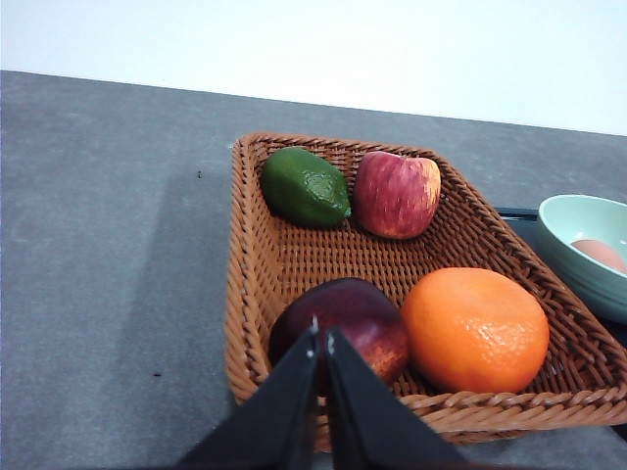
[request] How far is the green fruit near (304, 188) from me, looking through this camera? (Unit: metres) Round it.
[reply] 0.35 m, roughly.
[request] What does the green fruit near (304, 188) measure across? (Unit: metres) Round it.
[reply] I'd say 0.06 m.
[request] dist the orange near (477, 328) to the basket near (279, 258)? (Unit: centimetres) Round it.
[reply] It's about 16 cm.
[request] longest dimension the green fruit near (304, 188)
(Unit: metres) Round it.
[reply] Roughly 0.08 m at its longest.
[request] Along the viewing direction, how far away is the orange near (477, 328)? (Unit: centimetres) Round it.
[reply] Maybe 22 cm.
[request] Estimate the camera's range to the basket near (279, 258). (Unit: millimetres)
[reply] Somewhere near 332 mm.
